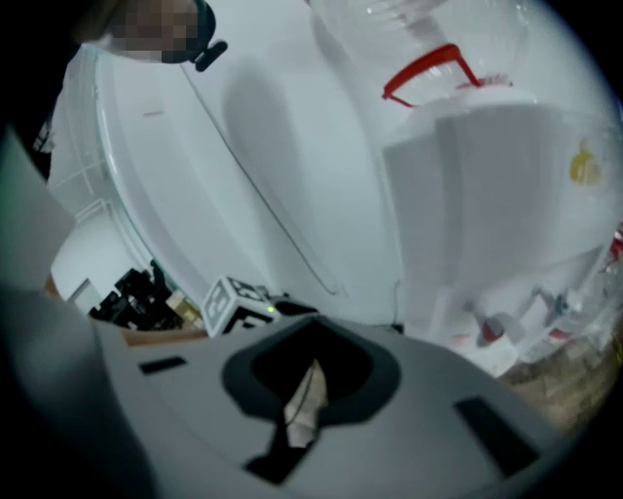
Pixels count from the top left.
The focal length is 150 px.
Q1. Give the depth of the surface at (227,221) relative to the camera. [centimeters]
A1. Roughly 57 cm.

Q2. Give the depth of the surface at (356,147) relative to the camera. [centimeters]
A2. Roughly 29 cm.

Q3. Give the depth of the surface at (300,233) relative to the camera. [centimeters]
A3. Roughly 49 cm.

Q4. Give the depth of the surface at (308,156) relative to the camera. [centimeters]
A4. Roughly 34 cm.

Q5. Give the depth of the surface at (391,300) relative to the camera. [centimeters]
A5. Roughly 55 cm.

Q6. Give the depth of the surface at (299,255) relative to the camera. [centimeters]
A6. Roughly 55 cm.

